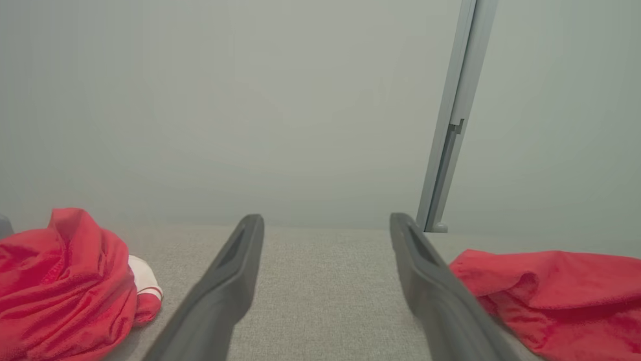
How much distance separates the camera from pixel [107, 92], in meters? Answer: I'd estimate 0.591 m.
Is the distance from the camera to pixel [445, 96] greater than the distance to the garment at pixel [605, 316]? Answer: yes
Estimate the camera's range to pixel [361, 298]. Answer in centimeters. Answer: About 30.9 cm from the camera.
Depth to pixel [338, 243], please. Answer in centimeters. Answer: 41.7 cm or so.
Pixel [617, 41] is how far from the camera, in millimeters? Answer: About 624 mm.
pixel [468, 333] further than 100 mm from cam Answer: no
